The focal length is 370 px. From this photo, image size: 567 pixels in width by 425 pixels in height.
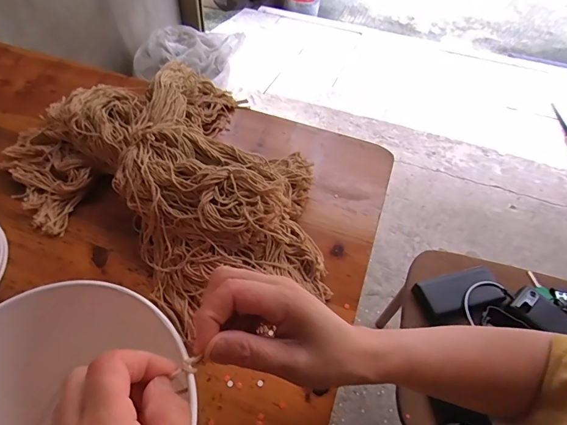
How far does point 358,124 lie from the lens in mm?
1555

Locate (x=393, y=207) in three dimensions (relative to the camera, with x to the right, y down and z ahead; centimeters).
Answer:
(39.6, -1.9, 136.7)

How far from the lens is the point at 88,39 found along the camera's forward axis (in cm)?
100.9

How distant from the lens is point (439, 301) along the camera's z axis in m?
0.692

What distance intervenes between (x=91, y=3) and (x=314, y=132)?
87.7 cm

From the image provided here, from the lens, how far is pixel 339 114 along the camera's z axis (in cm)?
159.4

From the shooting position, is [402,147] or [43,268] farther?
[402,147]

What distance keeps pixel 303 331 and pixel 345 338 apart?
0.108 ft

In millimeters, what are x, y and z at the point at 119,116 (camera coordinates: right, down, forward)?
(-199, -116, 429)

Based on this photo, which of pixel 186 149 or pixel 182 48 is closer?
pixel 186 149

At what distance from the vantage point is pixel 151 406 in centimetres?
18.2

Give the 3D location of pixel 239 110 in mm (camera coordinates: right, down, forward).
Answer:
(-67, -153, 543)

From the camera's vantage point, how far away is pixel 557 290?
28.96 inches

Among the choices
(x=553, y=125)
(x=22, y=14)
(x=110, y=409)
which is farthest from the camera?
(x=553, y=125)

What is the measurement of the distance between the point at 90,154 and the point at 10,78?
0.267 meters

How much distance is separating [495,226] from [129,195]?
1.289 metres

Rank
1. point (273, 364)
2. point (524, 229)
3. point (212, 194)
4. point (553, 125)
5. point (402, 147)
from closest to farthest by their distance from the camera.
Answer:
point (273, 364) → point (212, 194) → point (524, 229) → point (402, 147) → point (553, 125)

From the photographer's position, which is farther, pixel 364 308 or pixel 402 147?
pixel 402 147

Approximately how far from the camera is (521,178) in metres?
1.453

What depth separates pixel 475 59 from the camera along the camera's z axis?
98.23 inches

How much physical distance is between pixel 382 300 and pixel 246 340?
38.87 inches

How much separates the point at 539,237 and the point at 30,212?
57.94 inches

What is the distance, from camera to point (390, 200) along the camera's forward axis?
1371mm
